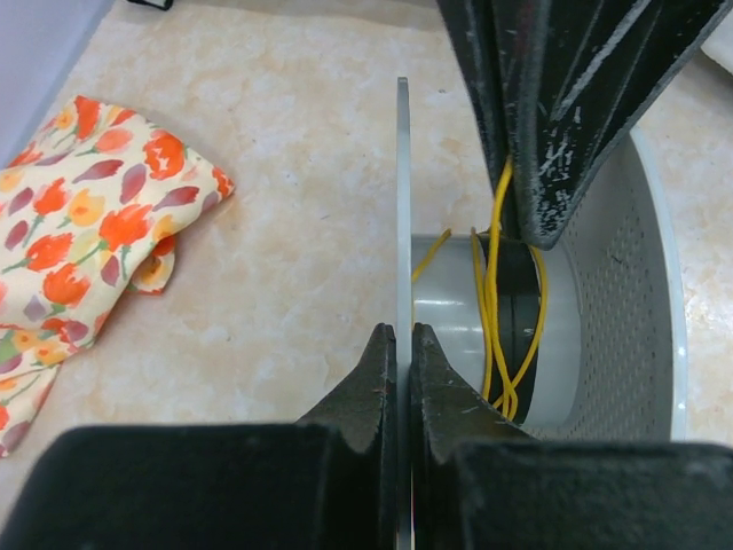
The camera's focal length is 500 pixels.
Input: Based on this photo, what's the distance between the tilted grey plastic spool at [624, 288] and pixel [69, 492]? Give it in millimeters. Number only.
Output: 142
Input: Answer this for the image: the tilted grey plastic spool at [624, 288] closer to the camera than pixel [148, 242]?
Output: yes
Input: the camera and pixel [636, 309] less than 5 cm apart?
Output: no
